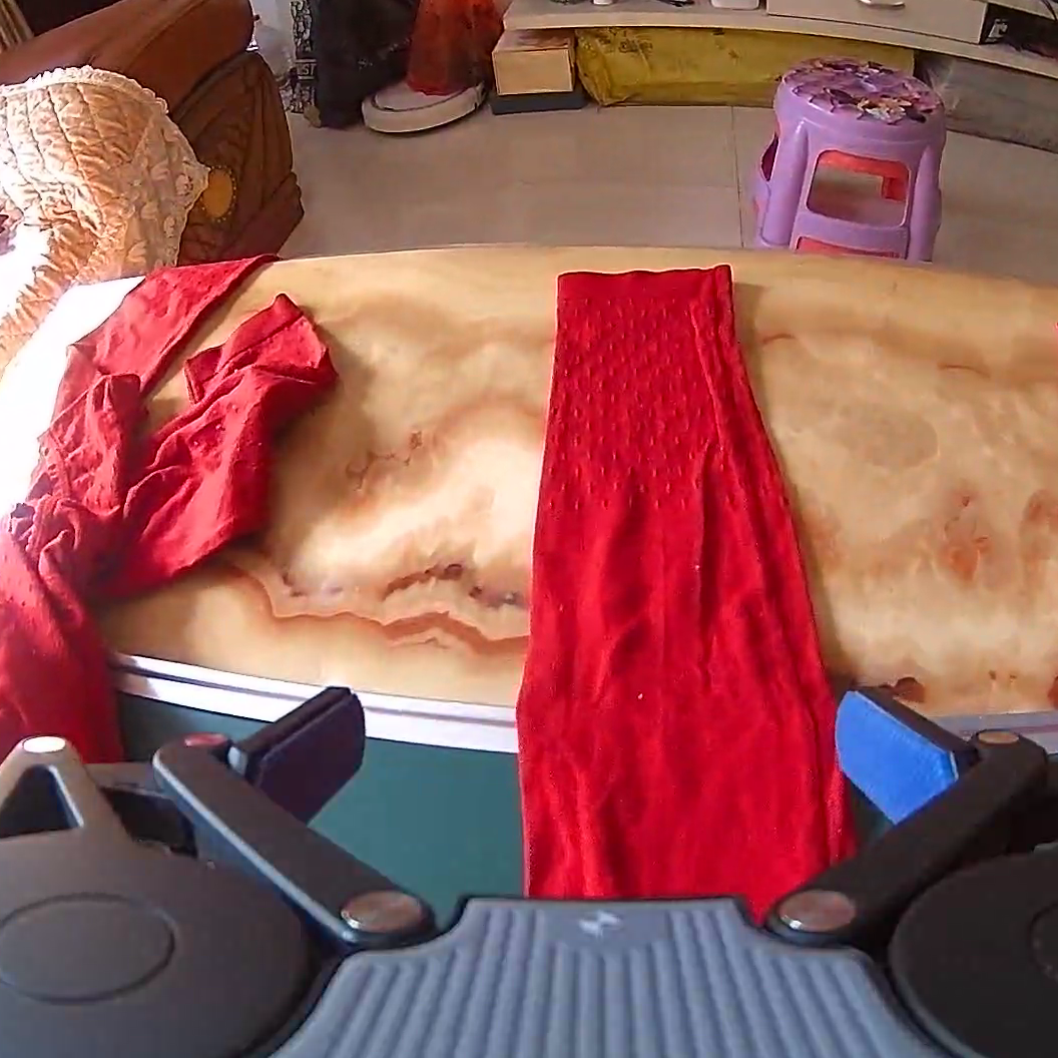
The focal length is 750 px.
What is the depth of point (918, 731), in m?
0.106
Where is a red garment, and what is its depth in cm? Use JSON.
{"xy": [674, 710], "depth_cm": 26.8}
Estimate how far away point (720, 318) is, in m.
0.399
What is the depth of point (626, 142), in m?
1.401
